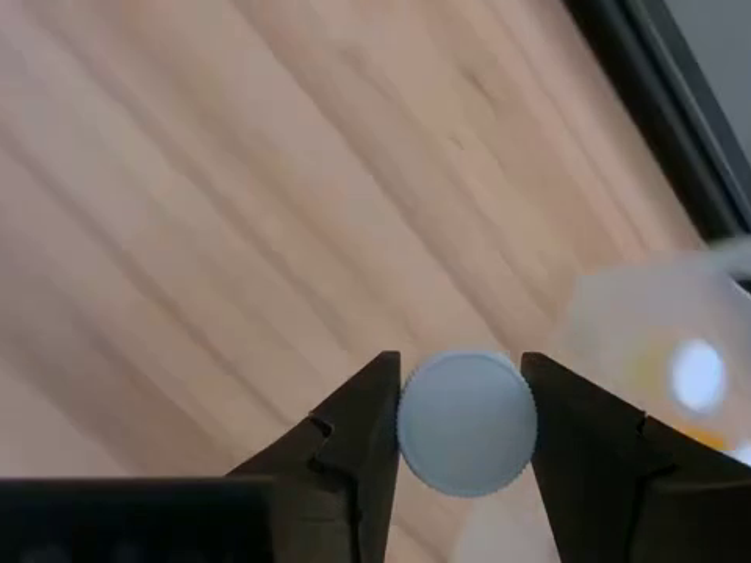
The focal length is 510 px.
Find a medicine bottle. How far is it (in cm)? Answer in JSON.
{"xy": [467, 423], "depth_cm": 9.2}
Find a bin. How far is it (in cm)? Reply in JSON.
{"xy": [736, 368], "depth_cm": 29.9}
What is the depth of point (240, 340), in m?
0.199
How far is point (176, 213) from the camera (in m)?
0.189
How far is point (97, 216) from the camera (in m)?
0.180
